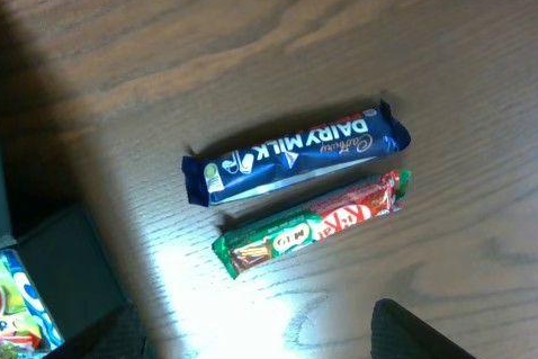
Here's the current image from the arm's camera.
Determine whether the gripper is lined up with the green packet at (280,234) to a tolerance of 3 centimeters. Yes or no? -> No
distance from fingertips to the blue milk chocolate bar at (258,169) in centimeters? A rough figure will do. Just the number. -> 15
how far is the green packet at (280,234) in front of gripper along the direction its pointing
In centimeters, please. A rough figure will do. Just the number. -> 14
